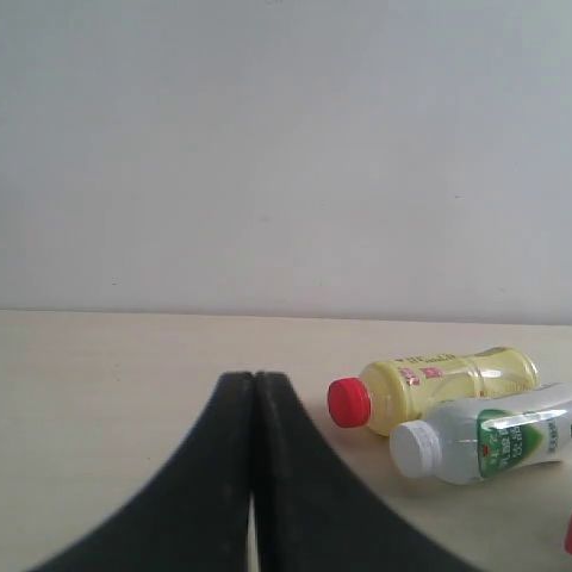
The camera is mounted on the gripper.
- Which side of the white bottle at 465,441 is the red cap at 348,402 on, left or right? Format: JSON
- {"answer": "left"}
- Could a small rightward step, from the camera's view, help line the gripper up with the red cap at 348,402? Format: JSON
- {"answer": "yes"}
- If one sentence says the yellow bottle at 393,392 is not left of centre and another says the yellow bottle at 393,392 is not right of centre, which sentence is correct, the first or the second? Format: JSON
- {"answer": "the first"}
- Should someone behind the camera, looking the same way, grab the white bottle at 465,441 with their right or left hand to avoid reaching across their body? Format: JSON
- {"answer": "right"}
